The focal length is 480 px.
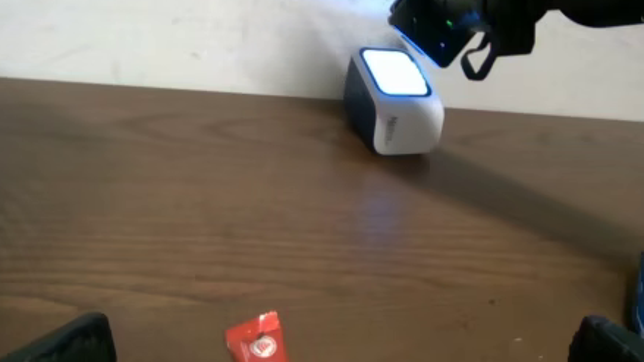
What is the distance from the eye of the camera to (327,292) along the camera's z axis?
346mm

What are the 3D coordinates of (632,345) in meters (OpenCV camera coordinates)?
(0.052, 0.027, 0.077)

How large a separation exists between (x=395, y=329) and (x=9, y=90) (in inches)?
18.91

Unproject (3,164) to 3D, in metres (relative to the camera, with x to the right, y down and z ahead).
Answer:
(-0.270, -0.014, 0.410)

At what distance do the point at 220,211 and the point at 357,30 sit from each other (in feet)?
1.055

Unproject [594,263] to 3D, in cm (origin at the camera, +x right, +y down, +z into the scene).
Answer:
(25.0, 7.5, 42.7)

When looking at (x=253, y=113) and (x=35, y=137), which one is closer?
(x=35, y=137)

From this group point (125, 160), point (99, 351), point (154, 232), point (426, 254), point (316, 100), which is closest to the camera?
point (99, 351)

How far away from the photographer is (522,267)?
1.334ft

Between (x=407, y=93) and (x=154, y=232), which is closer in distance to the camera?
(x=154, y=232)

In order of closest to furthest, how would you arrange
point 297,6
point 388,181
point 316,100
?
point 388,181 < point 297,6 < point 316,100

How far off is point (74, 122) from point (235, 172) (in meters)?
0.177

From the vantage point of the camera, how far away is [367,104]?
20.63 inches

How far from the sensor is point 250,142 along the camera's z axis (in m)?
0.512

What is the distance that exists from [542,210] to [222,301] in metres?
0.345

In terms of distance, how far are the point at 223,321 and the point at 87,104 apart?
1.103ft

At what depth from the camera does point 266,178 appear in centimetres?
45.8

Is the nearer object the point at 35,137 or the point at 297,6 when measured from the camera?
the point at 35,137

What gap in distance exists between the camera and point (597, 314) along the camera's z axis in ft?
1.211

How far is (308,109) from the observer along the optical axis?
61.0cm

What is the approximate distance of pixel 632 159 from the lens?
0.654m

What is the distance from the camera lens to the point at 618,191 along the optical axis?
0.557 meters

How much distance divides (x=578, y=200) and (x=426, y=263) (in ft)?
0.810
